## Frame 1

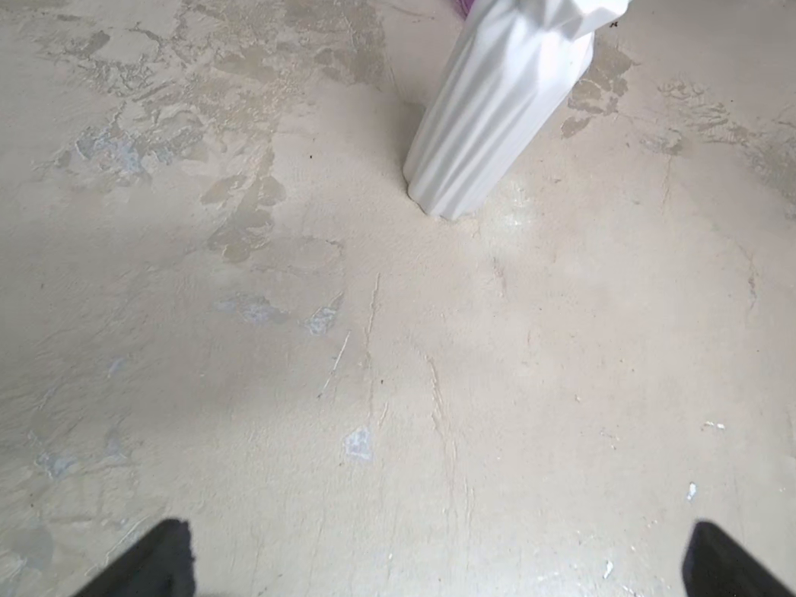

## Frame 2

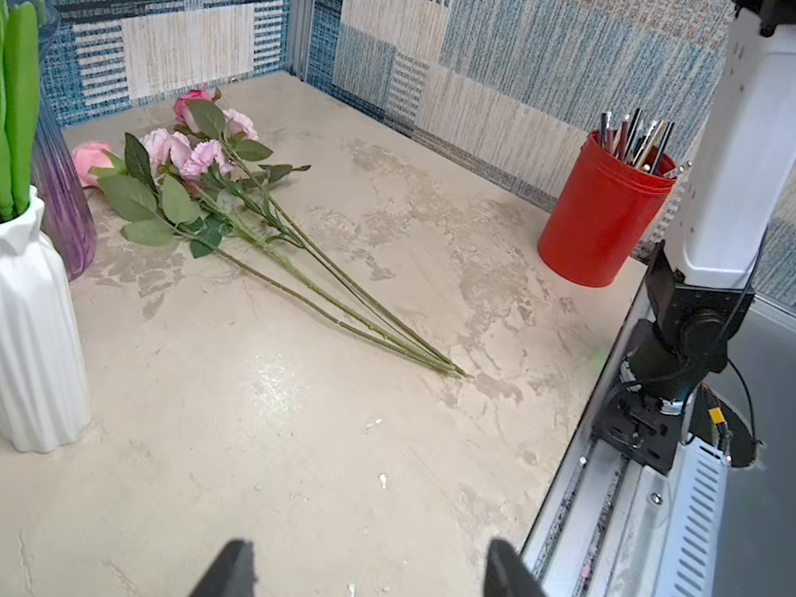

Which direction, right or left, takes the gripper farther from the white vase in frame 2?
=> right
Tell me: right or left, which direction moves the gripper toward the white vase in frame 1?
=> right
